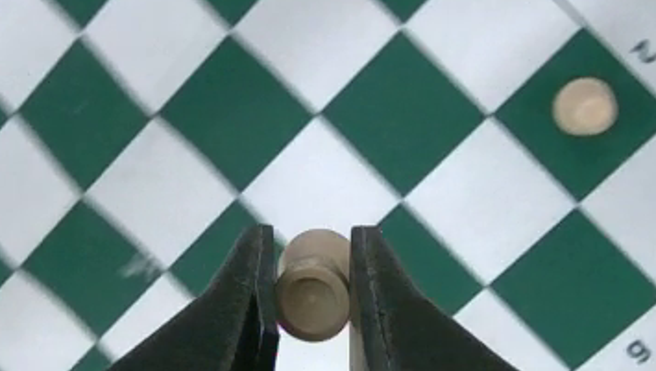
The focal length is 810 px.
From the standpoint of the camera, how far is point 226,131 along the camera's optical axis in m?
0.253

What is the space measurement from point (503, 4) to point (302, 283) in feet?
0.447

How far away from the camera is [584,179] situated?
235mm

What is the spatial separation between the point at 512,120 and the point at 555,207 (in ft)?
0.094

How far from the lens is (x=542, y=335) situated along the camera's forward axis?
24.6cm

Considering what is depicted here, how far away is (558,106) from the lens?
0.750 feet

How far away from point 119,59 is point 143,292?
7.7cm

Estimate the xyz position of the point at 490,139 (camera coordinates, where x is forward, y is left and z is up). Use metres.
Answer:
(0.238, -0.048, 0.014)

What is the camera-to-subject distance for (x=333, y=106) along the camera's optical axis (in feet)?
0.803

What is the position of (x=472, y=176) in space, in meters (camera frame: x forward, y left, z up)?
(0.241, -0.043, 0.003)

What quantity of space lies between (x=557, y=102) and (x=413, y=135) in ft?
0.141

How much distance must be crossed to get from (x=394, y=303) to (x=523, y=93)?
0.472 ft

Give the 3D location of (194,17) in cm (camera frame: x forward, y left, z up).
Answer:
(24.8, 4.1, 5.2)

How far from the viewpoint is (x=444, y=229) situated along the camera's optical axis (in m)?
0.246

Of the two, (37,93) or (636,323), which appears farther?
(37,93)

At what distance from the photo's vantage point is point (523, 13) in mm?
230

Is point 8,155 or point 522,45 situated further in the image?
point 8,155

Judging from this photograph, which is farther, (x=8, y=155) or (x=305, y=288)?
(x=8, y=155)

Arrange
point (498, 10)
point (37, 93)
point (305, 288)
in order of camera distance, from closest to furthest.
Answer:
point (305, 288) < point (498, 10) < point (37, 93)

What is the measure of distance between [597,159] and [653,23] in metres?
0.041

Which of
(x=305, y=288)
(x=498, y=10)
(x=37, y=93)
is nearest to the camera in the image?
(x=305, y=288)

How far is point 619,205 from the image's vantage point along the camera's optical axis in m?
0.235

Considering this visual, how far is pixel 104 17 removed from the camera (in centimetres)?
25.3
